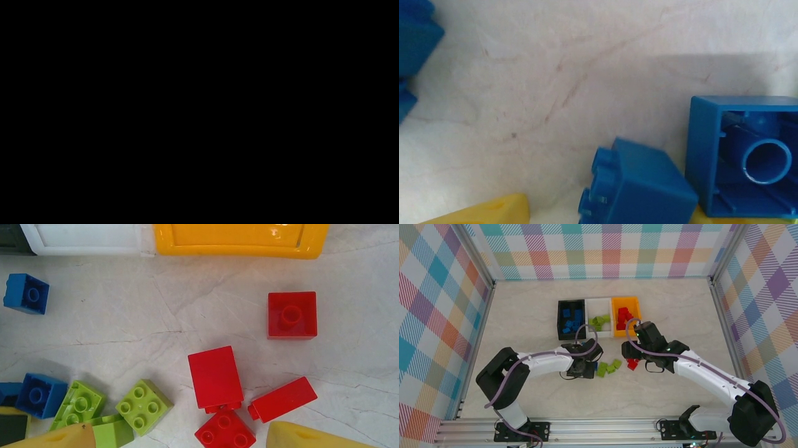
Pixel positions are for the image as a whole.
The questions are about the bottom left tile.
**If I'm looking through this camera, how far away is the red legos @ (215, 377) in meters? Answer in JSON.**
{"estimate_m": 0.186}

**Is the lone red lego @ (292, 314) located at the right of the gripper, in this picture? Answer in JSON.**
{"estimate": true}

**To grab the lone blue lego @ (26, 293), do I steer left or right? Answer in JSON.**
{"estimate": "left"}

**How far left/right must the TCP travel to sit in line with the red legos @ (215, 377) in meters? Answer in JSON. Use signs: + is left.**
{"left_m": -0.026}

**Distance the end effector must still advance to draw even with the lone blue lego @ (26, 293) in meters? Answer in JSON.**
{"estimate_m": 0.172}

